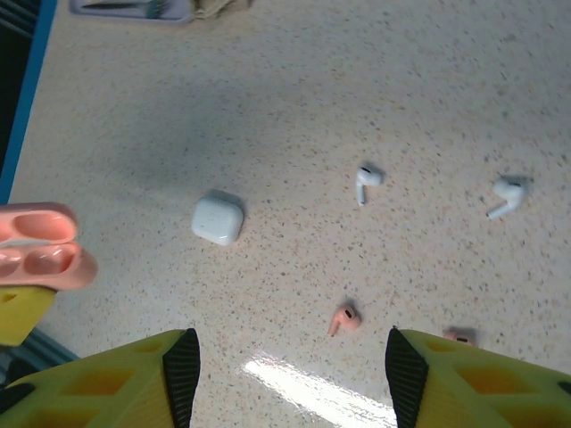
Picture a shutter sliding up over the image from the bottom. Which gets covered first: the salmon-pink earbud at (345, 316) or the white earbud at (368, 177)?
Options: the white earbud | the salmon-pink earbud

the salmon-pink earbud

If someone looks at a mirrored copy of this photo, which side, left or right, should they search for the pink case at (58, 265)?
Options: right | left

right

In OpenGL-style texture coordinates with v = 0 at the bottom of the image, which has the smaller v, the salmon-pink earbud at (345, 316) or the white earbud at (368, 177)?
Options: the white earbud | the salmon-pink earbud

the salmon-pink earbud

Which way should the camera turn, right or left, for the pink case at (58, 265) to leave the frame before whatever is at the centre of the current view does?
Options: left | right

right

